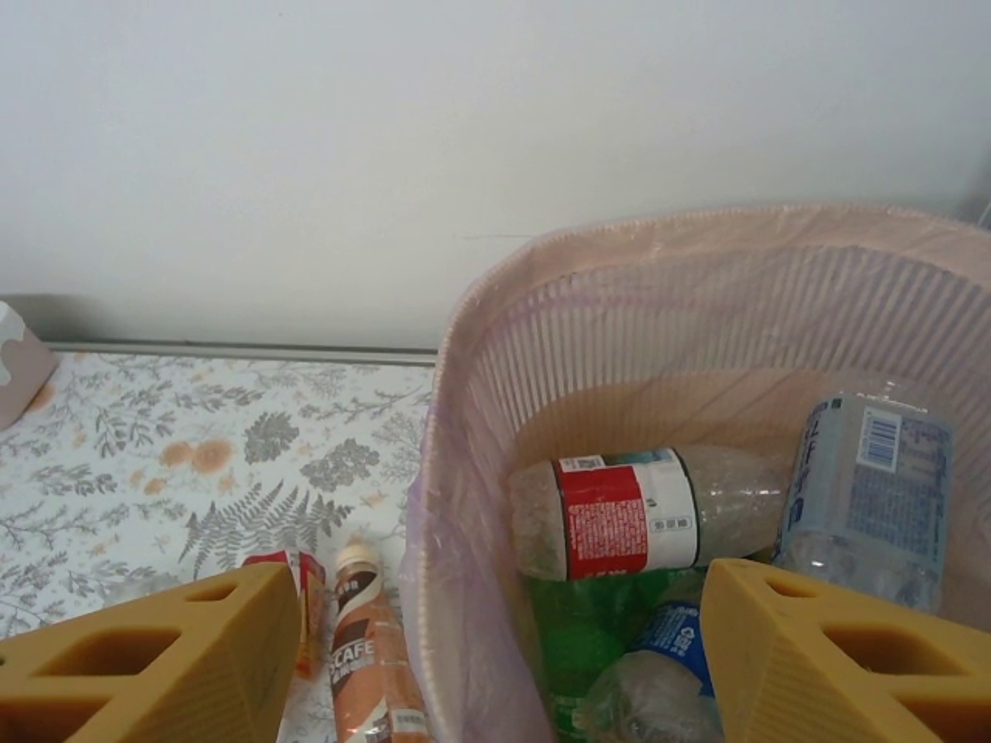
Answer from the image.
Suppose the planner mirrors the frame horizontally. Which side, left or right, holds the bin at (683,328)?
left

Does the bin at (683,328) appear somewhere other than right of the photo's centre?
no

